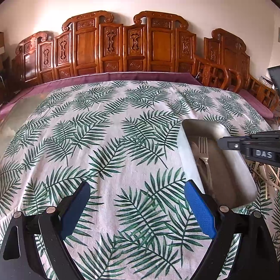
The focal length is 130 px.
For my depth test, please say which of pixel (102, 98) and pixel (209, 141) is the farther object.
Farther: pixel (102, 98)
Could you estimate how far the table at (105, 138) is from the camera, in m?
It's about 0.308 metres away.
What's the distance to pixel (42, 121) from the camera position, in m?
The depth is 0.358 metres.
